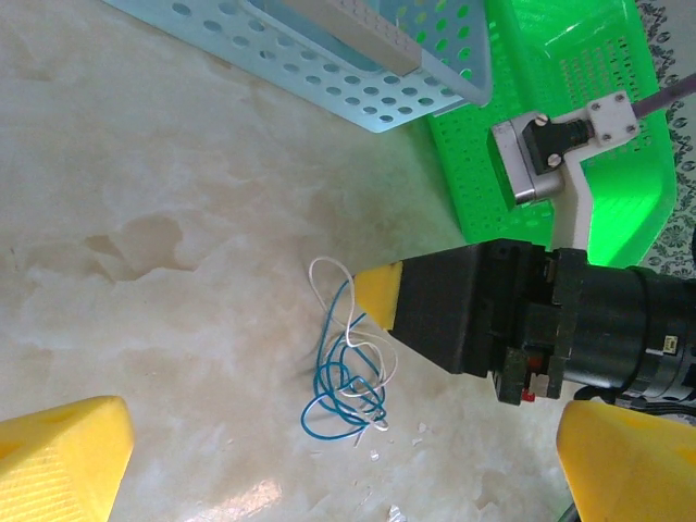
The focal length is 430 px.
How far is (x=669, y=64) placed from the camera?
0.57 metres

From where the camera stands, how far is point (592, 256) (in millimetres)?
337

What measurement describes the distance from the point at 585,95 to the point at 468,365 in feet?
1.58

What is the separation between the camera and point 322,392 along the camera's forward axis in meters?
0.24

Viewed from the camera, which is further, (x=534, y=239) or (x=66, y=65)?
(x=534, y=239)

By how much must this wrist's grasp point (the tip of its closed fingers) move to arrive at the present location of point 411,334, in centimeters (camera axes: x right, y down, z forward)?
(3.2, -0.2, 10.7)

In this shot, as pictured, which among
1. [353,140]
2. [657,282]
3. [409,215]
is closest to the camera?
[657,282]

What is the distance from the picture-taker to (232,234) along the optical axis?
214mm

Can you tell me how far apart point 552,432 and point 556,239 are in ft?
1.00

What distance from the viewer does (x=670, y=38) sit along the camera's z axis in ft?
1.86

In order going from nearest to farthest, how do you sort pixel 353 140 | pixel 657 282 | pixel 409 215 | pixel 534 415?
pixel 657 282
pixel 353 140
pixel 409 215
pixel 534 415

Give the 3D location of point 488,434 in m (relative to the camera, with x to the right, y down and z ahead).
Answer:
(0.118, 0.135, 0.339)

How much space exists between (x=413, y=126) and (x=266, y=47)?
154 millimetres

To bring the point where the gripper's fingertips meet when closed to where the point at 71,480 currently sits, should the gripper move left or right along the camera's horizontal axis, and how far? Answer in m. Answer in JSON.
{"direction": "left", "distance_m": 0.049}

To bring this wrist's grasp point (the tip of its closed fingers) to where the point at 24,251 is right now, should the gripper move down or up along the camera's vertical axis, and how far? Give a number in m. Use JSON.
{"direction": "up", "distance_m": 0.039}

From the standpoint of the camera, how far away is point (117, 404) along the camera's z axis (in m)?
0.09

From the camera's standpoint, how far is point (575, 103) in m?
0.53

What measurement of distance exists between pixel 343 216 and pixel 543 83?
15.17 inches

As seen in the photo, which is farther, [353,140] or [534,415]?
[534,415]

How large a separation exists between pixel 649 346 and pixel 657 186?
406 mm

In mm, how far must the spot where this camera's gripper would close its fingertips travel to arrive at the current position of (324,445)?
154

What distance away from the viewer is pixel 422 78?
223mm

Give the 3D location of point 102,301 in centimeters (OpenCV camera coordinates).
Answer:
(-9.6, 1.5, 17.1)

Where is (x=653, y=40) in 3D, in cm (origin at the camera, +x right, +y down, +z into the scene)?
(42.8, -30.7, 58.0)

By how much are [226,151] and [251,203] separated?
0.095ft

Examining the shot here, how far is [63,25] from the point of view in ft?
0.58

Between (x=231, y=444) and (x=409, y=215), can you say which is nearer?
(x=231, y=444)
